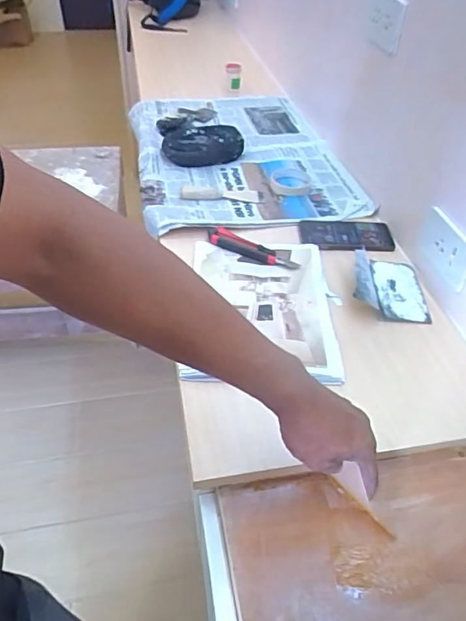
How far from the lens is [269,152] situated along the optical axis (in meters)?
1.11

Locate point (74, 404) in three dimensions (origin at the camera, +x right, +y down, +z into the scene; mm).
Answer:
(-516, 308, 1597)

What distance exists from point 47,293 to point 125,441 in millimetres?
1251

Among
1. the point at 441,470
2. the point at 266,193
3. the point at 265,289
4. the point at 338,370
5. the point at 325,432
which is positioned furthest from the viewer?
the point at 266,193

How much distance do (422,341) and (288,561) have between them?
0.36 meters

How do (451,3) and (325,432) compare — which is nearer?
(325,432)

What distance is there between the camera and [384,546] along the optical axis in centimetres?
51.0

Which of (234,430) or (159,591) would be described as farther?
(159,591)

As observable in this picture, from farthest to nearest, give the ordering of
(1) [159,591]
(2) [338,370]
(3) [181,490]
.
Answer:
(3) [181,490], (1) [159,591], (2) [338,370]

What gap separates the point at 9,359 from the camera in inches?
67.72

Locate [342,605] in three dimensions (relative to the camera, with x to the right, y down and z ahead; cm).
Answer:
(10.6, 28.4, 47.1)

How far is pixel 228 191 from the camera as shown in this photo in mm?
968

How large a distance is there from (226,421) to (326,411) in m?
0.18

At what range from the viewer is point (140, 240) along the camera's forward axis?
1.132 feet

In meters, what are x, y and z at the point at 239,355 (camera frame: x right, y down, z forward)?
(0.005, 0.036, 0.393)

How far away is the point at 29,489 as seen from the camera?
4.501 feet

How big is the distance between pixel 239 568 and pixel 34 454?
3.742 feet

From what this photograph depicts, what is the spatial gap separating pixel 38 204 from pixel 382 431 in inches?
18.36

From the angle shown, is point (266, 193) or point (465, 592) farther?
point (266, 193)

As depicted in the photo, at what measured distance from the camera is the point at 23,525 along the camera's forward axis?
4.240ft

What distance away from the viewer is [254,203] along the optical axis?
949mm

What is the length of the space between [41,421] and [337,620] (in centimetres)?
129.5

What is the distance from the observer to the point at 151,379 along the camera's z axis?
167.5 centimetres
